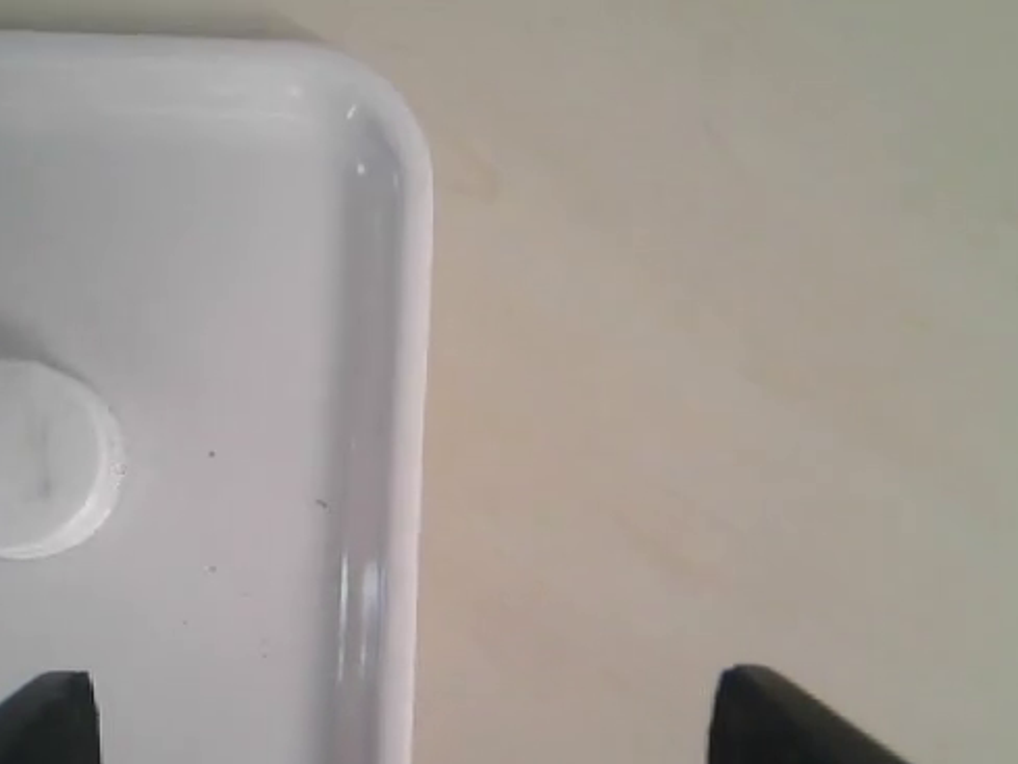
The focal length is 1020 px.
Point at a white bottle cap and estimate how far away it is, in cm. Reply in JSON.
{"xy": [17, 448], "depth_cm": 21.1}
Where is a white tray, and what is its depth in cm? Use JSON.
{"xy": [188, 223], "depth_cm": 22.7}
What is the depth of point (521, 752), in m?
0.215
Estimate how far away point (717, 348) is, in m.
0.223
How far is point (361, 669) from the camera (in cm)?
21.3
